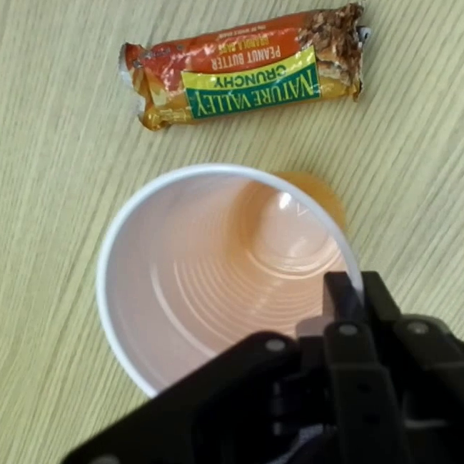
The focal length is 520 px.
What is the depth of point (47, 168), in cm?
31.3
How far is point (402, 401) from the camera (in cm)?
12.8
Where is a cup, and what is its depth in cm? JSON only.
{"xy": [218, 265], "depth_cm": 24.5}
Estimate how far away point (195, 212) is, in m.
0.217
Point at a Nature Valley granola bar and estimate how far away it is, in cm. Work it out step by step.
Position in the image: (247, 68)
Endpoints: (133, 89), (361, 49)
Span in pixels = √((361 − 133)² + (89 − 49)²) = 231 px
Real span ≈ 11.8 cm
Distance from the camera = focal length × real span / span in pixels = 520 × 11.8 / 231 = 26.6 cm
